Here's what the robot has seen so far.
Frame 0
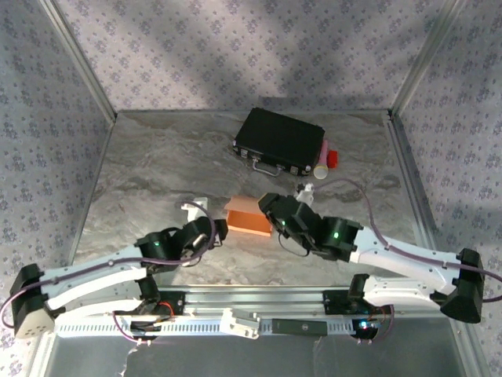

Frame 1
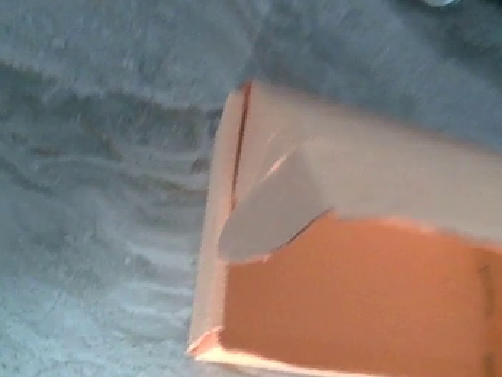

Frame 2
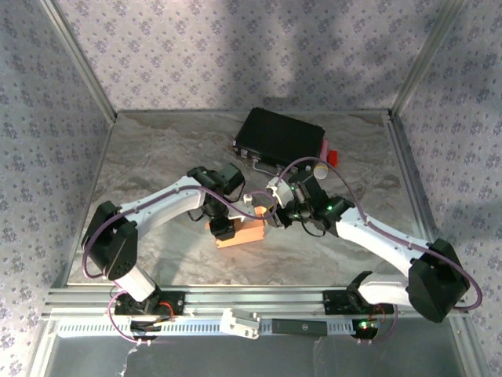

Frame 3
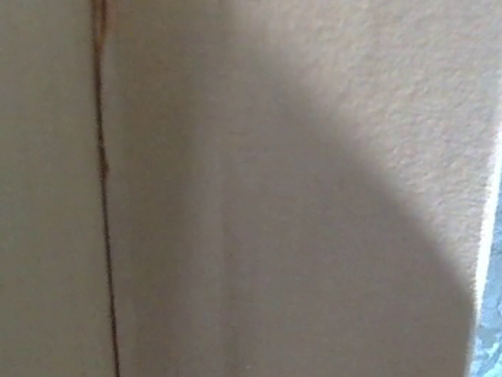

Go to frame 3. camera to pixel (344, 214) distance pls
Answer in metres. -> 0.056 m.
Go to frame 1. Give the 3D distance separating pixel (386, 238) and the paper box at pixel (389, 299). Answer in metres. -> 0.030 m.
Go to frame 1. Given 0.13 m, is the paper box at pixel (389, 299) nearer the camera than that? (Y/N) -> N.
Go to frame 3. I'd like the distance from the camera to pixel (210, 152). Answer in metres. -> 0.054 m.
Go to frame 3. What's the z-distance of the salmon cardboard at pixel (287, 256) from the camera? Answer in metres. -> 0.056 m.
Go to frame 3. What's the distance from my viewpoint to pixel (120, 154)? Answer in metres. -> 0.054 m.
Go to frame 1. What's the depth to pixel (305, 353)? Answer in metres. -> 0.234 m.
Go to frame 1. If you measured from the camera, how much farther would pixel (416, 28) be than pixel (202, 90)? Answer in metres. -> 0.067 m.
